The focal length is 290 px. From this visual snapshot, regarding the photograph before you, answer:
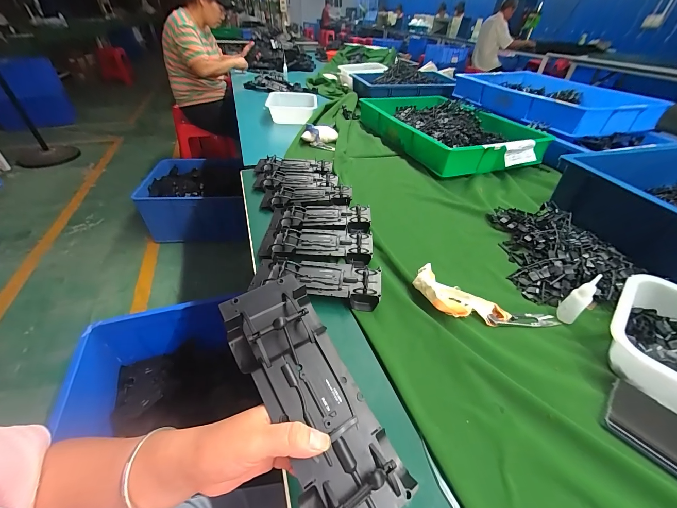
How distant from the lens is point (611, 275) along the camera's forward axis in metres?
0.447

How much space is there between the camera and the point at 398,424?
1.016 feet

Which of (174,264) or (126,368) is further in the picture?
(174,264)

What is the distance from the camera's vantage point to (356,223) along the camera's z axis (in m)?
0.546

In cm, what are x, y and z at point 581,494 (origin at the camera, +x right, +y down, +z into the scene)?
(22.2, 22.0, 26.3)

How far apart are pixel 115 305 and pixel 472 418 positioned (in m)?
1.601

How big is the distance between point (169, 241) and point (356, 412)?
1793 millimetres

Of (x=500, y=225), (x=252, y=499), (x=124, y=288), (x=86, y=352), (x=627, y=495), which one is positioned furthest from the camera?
(x=124, y=288)

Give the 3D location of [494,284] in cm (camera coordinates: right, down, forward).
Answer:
(25.8, 5.1, 47.7)

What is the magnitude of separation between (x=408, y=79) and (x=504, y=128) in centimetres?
51.7

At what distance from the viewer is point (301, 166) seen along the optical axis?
0.744 metres

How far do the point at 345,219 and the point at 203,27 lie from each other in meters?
1.748

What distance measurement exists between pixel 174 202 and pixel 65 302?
2.171 ft

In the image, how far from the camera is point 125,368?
1.019 meters

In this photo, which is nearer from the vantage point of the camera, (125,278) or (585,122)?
(585,122)

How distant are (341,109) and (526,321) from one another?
3.362ft

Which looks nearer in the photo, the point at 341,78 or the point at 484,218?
the point at 484,218

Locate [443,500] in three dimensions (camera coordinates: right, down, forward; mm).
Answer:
(95, 223, 260)

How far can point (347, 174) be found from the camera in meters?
0.737

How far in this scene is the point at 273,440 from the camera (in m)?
0.188

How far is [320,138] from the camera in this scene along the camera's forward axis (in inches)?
35.12

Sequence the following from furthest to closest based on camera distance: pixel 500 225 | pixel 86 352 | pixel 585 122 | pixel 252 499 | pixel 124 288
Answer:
pixel 124 288 > pixel 86 352 > pixel 585 122 > pixel 500 225 > pixel 252 499

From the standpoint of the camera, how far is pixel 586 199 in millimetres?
572
